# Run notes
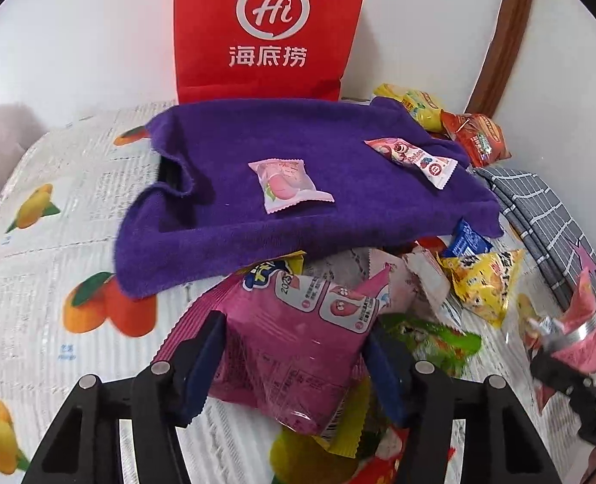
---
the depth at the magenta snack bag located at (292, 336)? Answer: 3.9 inches.
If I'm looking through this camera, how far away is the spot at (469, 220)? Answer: 8.9 inches.
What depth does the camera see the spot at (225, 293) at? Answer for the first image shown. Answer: 4.6 inches.
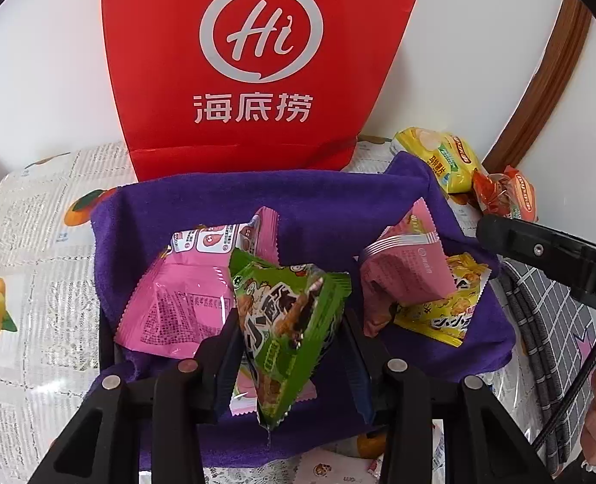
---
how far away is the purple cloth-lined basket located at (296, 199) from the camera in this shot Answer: 9.5 inches.
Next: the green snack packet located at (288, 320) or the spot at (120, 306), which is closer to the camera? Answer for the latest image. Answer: The green snack packet located at (288, 320).
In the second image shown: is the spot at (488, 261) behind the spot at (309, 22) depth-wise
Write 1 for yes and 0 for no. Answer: 1
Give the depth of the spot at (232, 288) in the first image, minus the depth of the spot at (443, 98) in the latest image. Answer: -9.1 inches.
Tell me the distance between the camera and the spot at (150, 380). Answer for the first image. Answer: 2.4 inches.
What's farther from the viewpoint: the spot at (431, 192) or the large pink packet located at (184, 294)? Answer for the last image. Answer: The spot at (431, 192).
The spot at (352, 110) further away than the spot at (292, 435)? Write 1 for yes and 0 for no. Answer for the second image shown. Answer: 1
